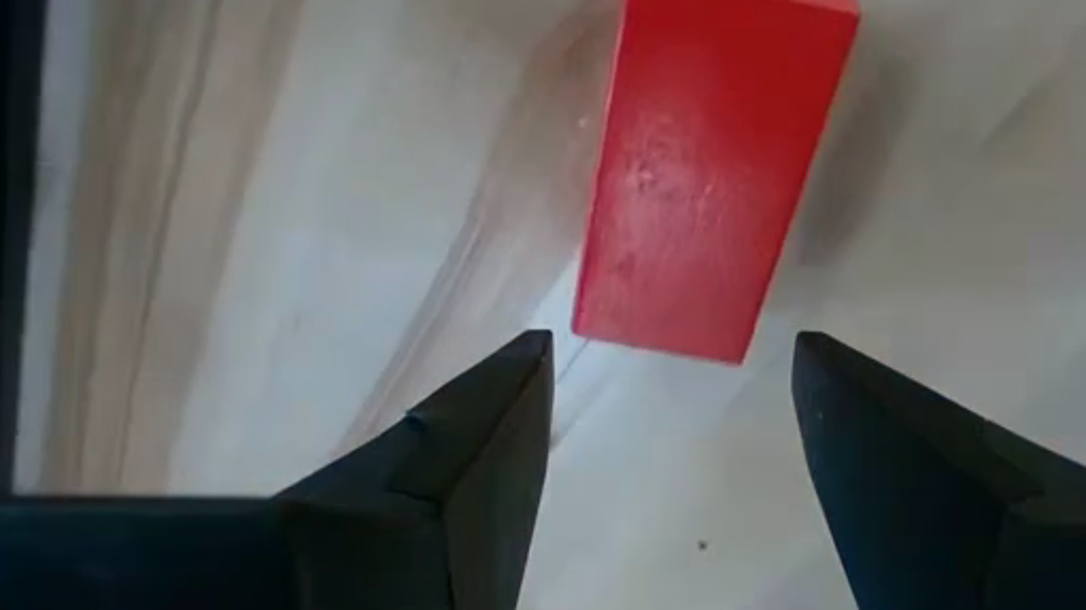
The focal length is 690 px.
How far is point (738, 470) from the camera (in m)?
0.15
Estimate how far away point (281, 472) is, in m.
0.17
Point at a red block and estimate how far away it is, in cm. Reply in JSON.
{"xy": [715, 158], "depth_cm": 9.6}
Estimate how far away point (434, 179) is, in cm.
11.9
